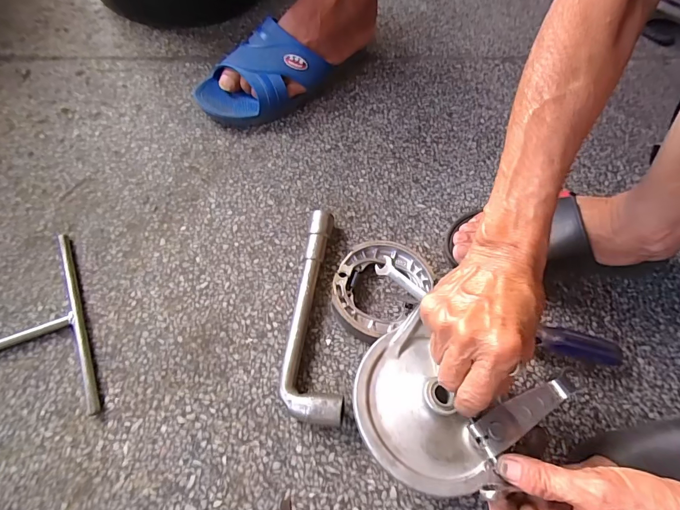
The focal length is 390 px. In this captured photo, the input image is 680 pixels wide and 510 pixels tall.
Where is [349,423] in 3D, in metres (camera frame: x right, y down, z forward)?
(0.008, 0.151, 0.346)

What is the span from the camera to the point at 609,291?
0.431m

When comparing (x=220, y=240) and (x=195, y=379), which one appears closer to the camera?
(x=195, y=379)

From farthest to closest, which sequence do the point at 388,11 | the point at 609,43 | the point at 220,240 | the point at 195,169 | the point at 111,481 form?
1. the point at 388,11
2. the point at 195,169
3. the point at 220,240
4. the point at 111,481
5. the point at 609,43

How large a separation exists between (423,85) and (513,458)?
0.488 meters

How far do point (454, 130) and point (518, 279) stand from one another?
0.318 metres

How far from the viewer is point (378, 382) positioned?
12.67 inches

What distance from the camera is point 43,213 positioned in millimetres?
425

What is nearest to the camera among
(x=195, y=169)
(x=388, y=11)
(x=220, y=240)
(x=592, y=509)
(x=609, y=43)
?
(x=592, y=509)

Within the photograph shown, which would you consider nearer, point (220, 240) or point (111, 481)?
point (111, 481)

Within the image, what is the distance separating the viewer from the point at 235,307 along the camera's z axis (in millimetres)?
388

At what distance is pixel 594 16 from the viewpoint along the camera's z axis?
250mm

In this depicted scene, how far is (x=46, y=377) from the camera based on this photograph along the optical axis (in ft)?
1.152

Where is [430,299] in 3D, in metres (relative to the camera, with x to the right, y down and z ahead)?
(0.066, 0.032, 0.281)

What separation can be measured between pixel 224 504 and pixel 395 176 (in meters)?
0.380

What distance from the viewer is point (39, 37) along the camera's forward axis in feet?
1.824

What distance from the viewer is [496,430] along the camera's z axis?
28.1cm

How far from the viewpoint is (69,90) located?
0.510 m

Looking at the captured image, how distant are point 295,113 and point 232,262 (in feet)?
0.755

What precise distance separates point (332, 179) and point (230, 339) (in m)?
0.220

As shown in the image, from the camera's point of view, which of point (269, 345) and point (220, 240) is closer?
point (269, 345)

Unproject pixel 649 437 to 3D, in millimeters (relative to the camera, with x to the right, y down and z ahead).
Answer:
(251, 148, 313)

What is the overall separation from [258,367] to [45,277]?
239 mm
